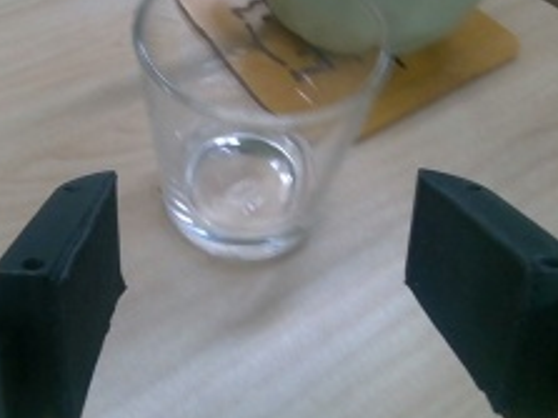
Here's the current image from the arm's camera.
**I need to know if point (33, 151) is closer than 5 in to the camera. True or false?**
false

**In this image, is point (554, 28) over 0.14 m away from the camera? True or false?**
true

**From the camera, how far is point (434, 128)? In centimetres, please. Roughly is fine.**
26 cm

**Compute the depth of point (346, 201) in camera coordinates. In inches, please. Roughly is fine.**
9 in

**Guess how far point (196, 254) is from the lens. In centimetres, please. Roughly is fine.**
21 cm

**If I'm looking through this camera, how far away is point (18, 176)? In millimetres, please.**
213 mm

